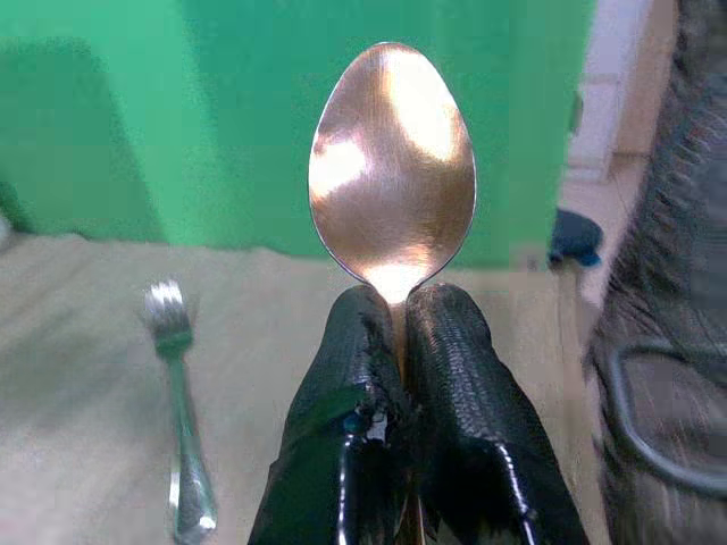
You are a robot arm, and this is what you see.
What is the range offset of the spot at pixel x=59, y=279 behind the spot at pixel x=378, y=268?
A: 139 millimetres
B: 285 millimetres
B: 285 millimetres
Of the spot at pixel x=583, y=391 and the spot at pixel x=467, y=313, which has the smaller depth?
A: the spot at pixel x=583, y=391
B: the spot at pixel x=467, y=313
B: the spot at pixel x=467, y=313
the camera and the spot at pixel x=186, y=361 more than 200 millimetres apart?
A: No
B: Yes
B: Yes
